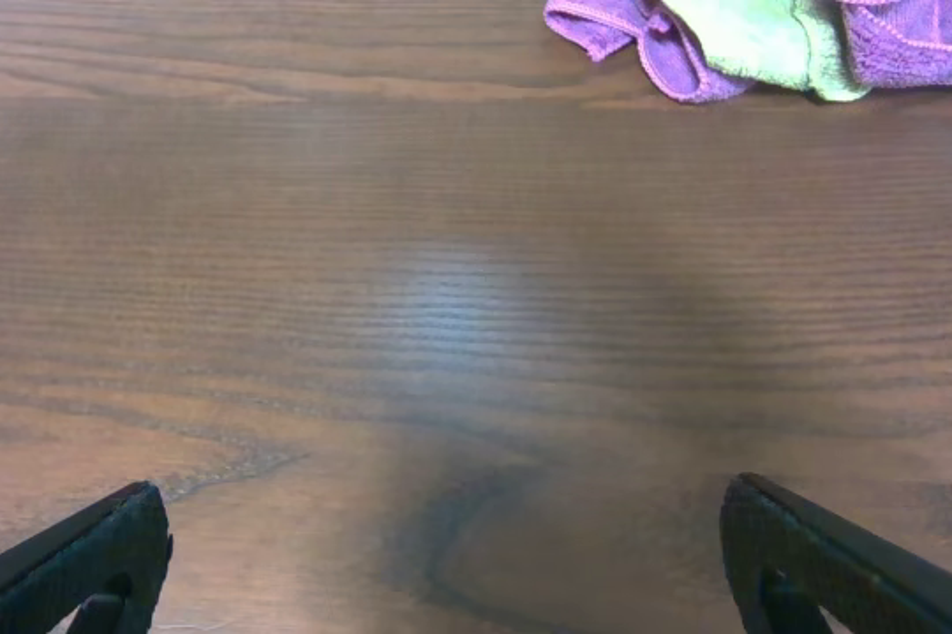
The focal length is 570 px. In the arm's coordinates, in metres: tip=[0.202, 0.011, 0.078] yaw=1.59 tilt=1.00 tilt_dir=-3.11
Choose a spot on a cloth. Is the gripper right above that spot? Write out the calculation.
Cloth: pixel (603, 25)
Where the gripper would land: (437, 593)
Gap right in the image ≈ 0.085 m
Gap up in the image ≈ 0.266 m
Image right, in the arm's axes = (cos(yaw), sin(yaw)) = (cos(1.59), sin(1.59)) = (-0.019, 1.000)
Image up, in the arm's axes = (-sin(yaw), cos(yaw)) = (-1.000, -0.019)
Move = gap right × image right + gap up × image up = 0.085 × (-0.019, 1.000) + 0.266 × (-1.000, -0.019) = (-0.268, 0.080) m
Target = tip + move = (0.202, 0.011) + (-0.268, 0.080) = (-0.066, 0.091) m
Length of the move = √((-0.268)² + 0.080²) = 0.280 m
Lined up (within 0.02 m)? 0.280 ≥ 0.02, so no
